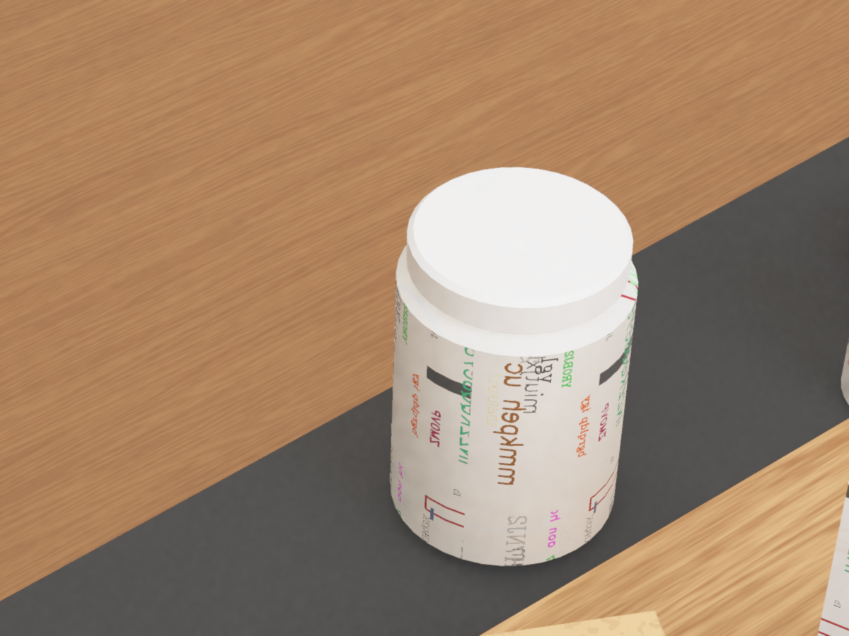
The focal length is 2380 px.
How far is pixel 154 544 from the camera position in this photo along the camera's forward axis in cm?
85.4

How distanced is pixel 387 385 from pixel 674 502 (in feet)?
3.172

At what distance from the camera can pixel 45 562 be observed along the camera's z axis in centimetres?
168.3

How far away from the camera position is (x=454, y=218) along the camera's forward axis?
803mm

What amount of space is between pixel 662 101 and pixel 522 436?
137.4 cm

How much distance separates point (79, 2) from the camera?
224.0 centimetres

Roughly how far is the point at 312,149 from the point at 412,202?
4.48 inches

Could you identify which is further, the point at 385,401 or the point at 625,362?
the point at 385,401

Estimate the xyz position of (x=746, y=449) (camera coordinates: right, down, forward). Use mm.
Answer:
(122, 50, 902)

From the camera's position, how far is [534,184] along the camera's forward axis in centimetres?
81.9

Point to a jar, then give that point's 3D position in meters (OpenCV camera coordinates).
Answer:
(511, 364), at (0.029, 0.015, 0.782)

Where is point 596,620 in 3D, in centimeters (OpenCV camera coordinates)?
(5.3, 9.3, 73.2)

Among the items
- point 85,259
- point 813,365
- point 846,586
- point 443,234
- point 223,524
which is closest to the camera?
point 846,586

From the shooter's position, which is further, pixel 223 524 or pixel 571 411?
pixel 223 524

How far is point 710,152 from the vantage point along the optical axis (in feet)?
6.844

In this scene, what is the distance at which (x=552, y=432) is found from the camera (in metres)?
0.804

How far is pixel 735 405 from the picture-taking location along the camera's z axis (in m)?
0.921

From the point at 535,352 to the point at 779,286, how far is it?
228 mm
